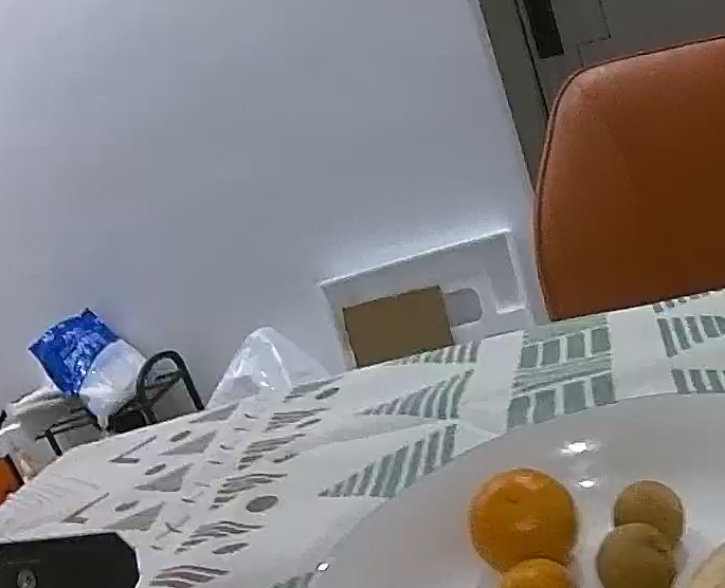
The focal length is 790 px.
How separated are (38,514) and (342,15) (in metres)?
1.381

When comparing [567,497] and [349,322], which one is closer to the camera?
[567,497]

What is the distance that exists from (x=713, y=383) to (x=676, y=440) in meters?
0.101

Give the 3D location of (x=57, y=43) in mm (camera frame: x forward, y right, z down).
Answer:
(1912, -828, -668)

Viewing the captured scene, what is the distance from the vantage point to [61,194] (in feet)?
6.708

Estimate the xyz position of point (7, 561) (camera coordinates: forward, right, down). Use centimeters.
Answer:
(16.3, -8.5, 5.6)

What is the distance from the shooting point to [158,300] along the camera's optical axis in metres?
2.050

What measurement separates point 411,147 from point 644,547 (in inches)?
61.33

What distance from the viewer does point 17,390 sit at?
231.0 centimetres

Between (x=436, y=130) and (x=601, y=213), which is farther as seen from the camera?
(x=436, y=130)

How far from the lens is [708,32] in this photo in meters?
1.452

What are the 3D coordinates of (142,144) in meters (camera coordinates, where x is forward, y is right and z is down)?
(1.928, -0.566, -0.383)

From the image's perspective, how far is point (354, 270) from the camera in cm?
185.5

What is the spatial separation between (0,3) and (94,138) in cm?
51.9

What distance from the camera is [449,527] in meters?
0.283

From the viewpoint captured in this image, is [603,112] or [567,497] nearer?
[567,497]

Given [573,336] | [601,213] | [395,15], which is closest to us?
[573,336]

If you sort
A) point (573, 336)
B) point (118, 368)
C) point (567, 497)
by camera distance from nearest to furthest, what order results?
point (567, 497), point (573, 336), point (118, 368)

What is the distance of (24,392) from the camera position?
2303 millimetres

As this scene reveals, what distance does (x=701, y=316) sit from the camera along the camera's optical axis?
1.431ft

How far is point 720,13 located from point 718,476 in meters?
1.470

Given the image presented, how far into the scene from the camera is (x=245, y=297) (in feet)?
6.460

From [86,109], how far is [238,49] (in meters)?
0.466
